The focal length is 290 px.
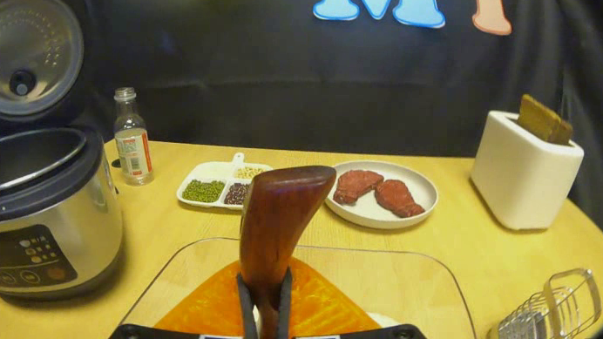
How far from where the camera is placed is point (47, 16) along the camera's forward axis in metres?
0.178

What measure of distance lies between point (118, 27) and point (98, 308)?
73.0 centimetres

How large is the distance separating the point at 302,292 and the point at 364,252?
0.867 ft

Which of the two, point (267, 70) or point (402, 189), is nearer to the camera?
point (402, 189)

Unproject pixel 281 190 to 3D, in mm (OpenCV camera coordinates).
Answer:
(-6, 8, 90)

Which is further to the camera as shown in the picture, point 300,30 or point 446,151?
point 446,151

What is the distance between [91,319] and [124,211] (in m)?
0.233

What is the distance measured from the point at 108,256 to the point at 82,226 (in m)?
0.065

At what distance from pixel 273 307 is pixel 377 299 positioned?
21.2 cm

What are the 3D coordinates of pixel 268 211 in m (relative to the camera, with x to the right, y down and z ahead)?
(-0.011, 0.016, 0.092)

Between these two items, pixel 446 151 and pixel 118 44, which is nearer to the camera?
pixel 118 44

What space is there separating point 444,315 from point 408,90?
625 mm

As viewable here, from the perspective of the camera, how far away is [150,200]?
0.427 meters

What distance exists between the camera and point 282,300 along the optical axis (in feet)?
0.324

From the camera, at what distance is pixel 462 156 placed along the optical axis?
2.620 feet

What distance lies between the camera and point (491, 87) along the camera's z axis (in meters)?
0.686

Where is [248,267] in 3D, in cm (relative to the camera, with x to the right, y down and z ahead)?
(-2.0, 4.5, 10.4)

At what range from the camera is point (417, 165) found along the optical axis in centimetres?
60.9

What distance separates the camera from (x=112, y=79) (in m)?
0.603

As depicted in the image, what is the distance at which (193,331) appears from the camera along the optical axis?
7.5cm

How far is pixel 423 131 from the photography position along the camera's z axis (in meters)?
0.748
